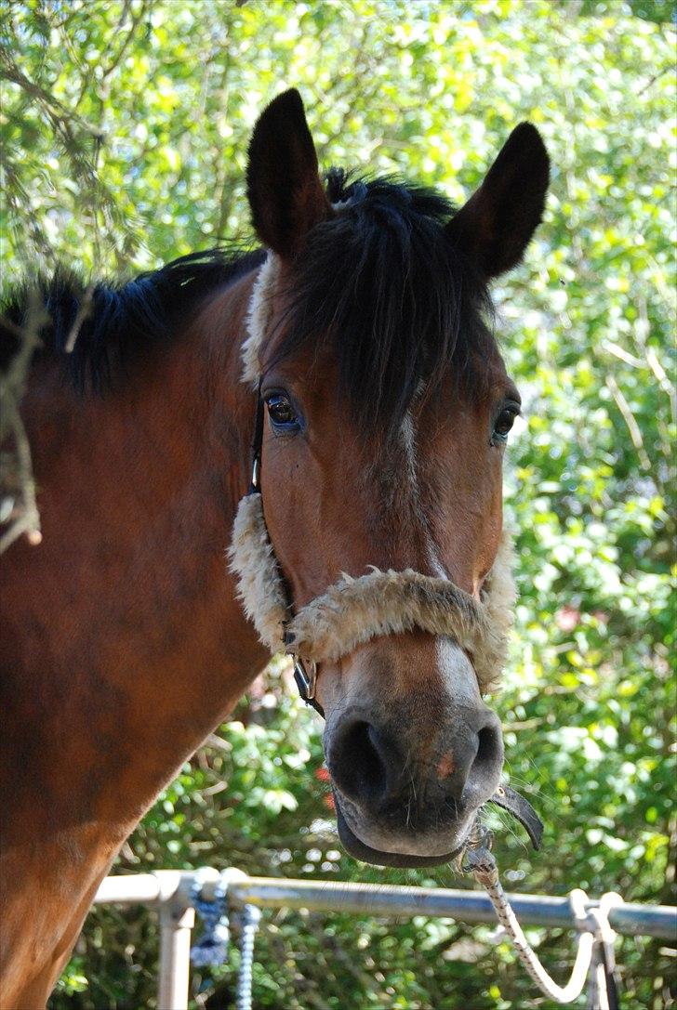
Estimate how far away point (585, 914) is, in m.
3.067
